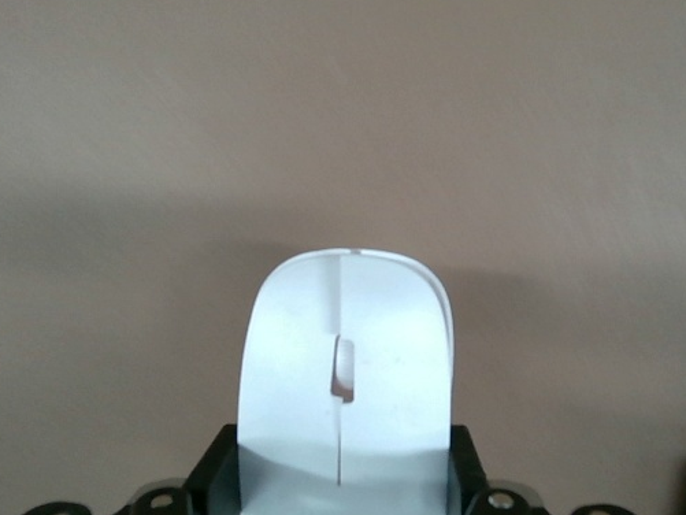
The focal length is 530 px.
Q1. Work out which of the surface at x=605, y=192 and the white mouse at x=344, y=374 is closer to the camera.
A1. the white mouse at x=344, y=374

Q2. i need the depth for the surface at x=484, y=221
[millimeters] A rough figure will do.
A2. 200 millimeters

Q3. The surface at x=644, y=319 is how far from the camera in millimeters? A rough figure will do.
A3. 195 millimeters

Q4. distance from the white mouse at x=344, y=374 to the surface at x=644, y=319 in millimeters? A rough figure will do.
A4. 132 millimeters

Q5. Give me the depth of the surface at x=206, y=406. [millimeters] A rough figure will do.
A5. 220 millimeters

